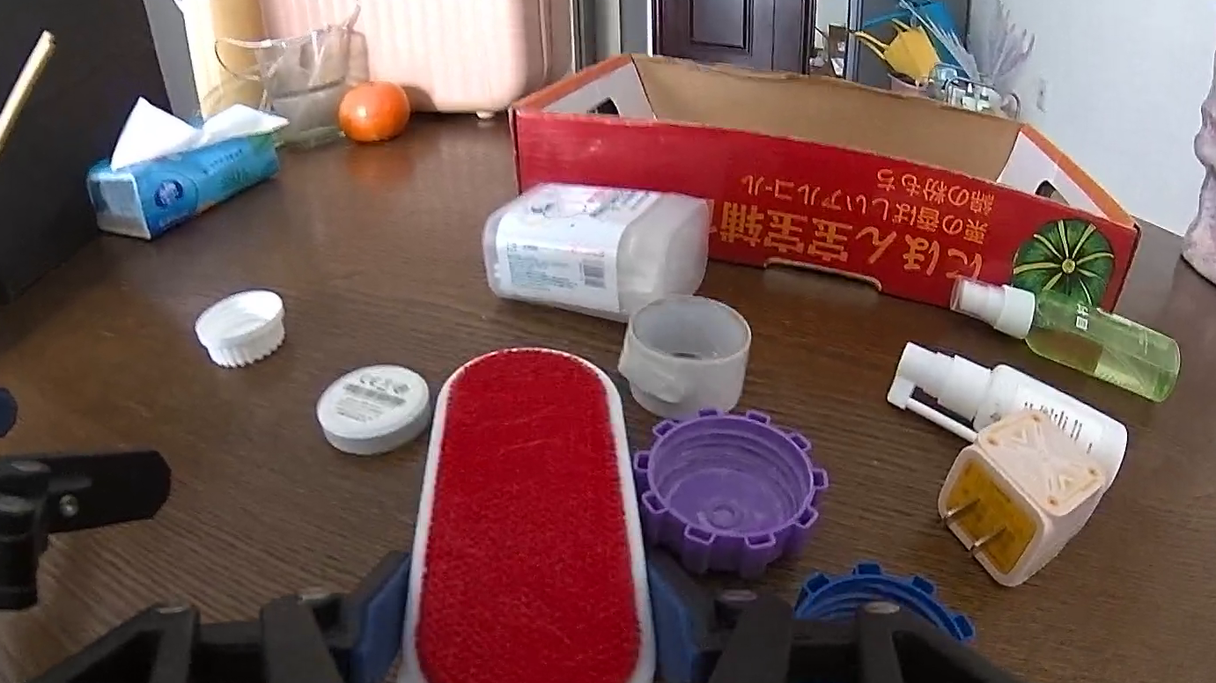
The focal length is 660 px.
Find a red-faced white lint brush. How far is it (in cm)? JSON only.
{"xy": [531, 525], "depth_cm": 13.6}
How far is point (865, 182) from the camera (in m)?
0.253
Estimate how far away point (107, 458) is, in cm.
13.6
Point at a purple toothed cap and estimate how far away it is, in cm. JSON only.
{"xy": [729, 481], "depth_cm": 17.5}
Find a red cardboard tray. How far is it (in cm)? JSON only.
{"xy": [817, 199], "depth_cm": 26.9}
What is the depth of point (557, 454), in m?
0.152
